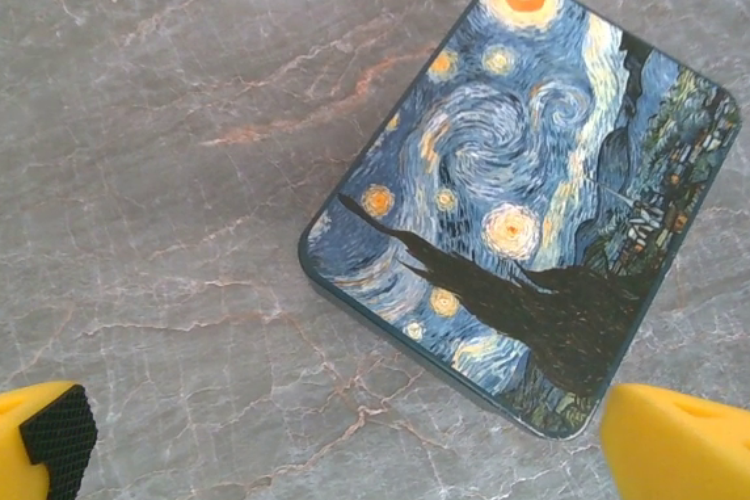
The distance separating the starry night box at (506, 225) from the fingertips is thirteen centimetres.
